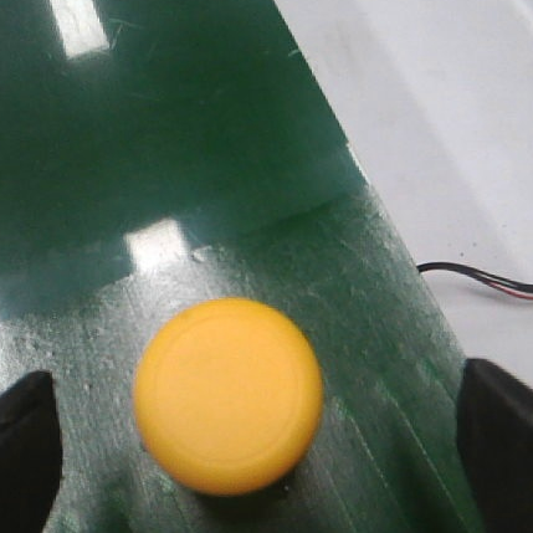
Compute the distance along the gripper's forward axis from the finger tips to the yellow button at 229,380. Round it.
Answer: Roughly 1 cm ahead of the tips.
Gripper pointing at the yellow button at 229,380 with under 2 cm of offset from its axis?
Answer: yes
